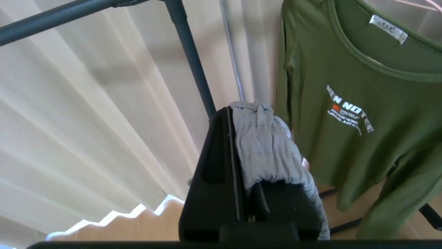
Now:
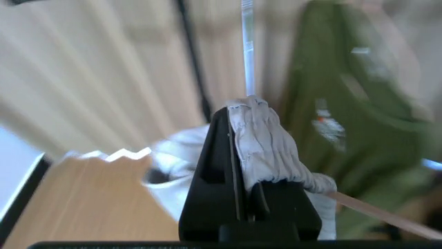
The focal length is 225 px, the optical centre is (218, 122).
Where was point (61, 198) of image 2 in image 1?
out of view
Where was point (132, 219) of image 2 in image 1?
out of view
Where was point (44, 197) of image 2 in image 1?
out of view
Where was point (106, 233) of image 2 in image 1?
out of view
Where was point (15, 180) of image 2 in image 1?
out of view
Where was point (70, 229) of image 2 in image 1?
out of view
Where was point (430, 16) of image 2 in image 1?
out of view
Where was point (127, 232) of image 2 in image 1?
out of view
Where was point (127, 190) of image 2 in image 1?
out of view
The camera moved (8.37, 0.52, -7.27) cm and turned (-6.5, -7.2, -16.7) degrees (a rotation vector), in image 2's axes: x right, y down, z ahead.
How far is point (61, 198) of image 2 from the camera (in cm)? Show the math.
Same point in image 1: out of view, so can't triangulate
Depth ≈ 139.1 cm
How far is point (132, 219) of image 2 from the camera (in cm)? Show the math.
Same point in image 1: out of view, so can't triangulate
Depth ≈ 125.5 cm
